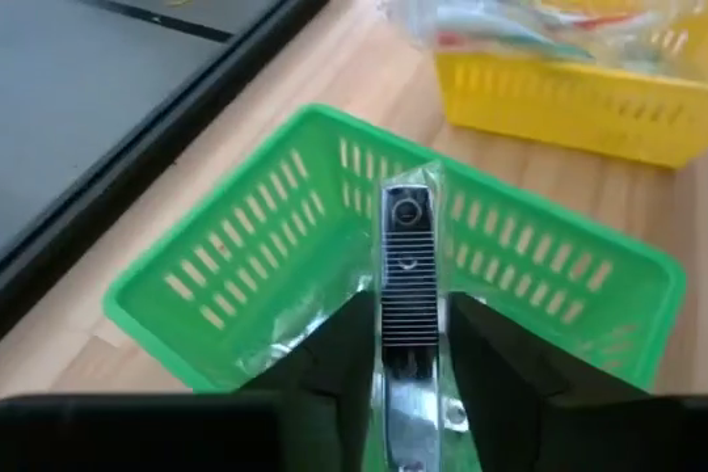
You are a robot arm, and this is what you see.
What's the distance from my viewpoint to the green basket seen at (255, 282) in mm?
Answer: 185 mm
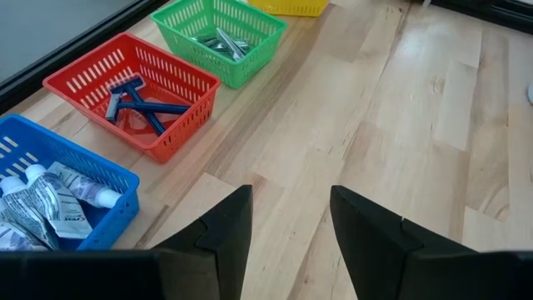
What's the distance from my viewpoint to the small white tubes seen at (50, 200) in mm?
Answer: 230 mm
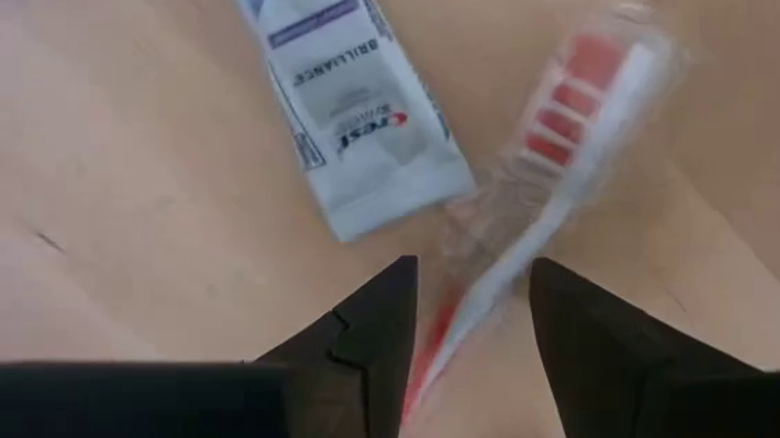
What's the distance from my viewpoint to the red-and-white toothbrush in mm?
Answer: 95 mm
